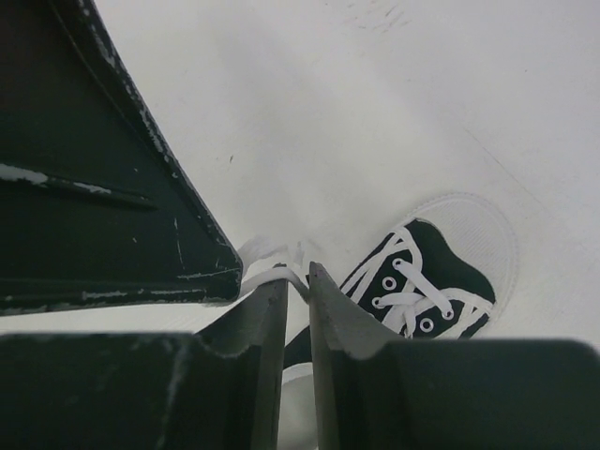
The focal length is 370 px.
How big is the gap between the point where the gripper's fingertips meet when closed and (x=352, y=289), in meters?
0.090

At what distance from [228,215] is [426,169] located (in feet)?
0.562

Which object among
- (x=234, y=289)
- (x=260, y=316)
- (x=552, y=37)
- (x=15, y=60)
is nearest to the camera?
(x=15, y=60)

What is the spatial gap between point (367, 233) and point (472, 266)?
0.083 metres

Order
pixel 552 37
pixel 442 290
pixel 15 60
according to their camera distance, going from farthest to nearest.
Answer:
pixel 552 37 > pixel 442 290 > pixel 15 60

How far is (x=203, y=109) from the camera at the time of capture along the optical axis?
351 millimetres

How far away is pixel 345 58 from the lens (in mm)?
339

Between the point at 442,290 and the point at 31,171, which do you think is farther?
the point at 442,290

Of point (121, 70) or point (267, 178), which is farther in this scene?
point (267, 178)

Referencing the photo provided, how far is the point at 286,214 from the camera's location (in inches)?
12.21

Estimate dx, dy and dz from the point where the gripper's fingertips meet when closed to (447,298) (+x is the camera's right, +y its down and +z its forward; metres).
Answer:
(0.094, 0.026, 0.081)

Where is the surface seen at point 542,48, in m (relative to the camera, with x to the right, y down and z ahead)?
(0.205, -0.155, 0.308)

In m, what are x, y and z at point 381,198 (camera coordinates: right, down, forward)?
(0.066, -0.026, 0.300)

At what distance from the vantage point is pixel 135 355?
32mm

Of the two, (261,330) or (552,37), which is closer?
(261,330)

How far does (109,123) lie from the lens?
79 millimetres

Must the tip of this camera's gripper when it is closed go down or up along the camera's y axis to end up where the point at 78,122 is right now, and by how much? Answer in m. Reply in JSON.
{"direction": "up", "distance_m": 0.040}

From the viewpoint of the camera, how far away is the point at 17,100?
6.6 cm

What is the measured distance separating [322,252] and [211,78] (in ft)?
0.683

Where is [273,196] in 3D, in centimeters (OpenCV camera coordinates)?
(-2.4, -2.9, 31.6)

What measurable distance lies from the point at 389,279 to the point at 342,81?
7.80 inches

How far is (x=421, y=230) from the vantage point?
24.9 cm

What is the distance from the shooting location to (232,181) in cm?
32.6

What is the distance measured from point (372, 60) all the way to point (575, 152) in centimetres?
18.3

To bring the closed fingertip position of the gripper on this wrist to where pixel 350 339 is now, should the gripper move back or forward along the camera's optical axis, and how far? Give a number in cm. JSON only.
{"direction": "back", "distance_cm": 7.5}

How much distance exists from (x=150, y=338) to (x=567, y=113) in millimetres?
359

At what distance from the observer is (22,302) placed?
0.210 ft
